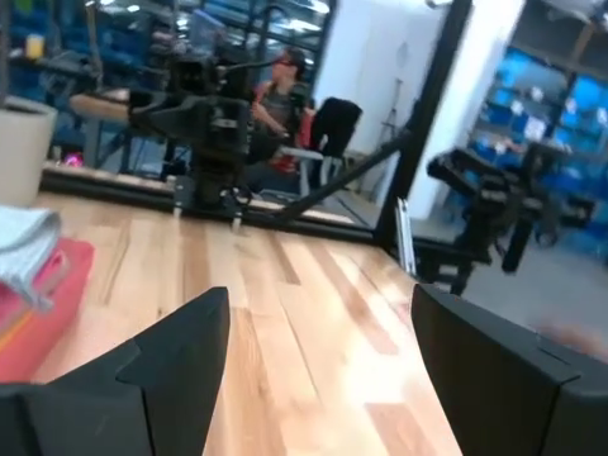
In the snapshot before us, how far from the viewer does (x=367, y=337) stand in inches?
19.76

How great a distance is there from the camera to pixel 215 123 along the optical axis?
21.44 inches

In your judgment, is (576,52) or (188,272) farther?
(576,52)

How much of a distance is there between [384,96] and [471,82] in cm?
76.8

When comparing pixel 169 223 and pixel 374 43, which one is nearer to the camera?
pixel 169 223

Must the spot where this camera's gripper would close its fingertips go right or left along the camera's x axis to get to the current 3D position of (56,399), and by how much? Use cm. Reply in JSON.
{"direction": "left", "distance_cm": 2.7}

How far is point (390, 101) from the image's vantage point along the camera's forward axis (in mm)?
3933

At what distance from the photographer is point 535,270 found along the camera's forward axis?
398.5 cm

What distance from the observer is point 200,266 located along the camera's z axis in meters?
0.559

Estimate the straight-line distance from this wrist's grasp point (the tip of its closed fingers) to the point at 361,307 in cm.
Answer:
47.8

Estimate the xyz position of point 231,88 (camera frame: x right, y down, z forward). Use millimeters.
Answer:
(-111, -211, 613)

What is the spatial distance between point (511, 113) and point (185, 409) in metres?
5.082

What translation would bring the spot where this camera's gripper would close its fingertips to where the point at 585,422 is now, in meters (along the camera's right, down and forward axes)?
(0.033, 0.005, -0.055)

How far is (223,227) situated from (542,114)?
4791 millimetres

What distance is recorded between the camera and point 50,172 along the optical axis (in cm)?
68.0

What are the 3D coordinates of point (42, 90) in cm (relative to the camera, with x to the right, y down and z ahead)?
(-213.1, -112.0, 320.4)

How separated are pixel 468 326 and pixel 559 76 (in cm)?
531.8

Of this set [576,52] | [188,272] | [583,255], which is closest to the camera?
[188,272]

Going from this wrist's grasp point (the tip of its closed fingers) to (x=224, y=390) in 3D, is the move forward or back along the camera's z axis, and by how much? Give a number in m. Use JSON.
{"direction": "forward", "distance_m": 0.236}

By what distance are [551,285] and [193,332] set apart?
424.7 centimetres

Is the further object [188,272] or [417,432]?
[188,272]

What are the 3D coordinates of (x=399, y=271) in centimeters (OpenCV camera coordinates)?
(17.3, 8.0, 75.7)

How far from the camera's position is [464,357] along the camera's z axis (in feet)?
0.270

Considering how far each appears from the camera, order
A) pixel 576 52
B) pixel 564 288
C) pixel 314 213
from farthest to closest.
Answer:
pixel 576 52, pixel 564 288, pixel 314 213

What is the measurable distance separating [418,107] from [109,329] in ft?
2.274

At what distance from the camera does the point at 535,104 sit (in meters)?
4.475

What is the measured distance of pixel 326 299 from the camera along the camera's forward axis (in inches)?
22.42
